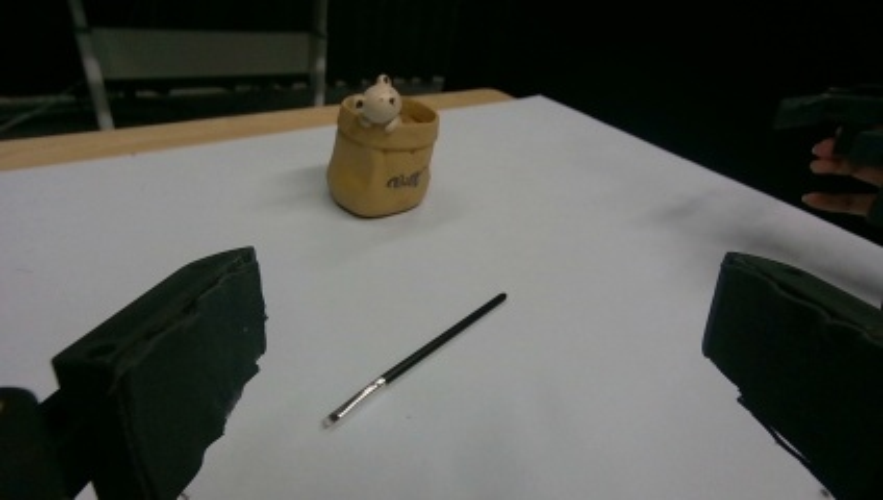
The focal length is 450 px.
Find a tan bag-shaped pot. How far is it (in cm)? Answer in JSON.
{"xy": [377, 167], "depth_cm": 33.1}
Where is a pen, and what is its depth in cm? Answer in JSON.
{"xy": [452, 332], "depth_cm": 27.1}
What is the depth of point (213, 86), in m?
2.035
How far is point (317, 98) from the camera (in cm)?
178.5
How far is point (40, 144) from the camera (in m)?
0.391
